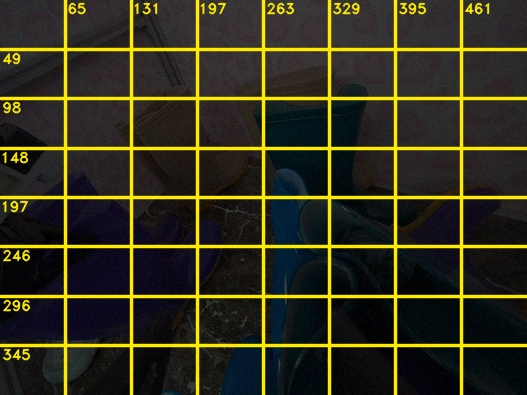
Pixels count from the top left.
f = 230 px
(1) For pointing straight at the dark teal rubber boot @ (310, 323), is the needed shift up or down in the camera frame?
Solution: In the picture, down.
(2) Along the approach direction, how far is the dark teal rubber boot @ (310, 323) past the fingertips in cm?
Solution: Estimated 3.0 centimetres.
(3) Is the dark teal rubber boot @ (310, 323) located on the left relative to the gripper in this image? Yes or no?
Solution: No.
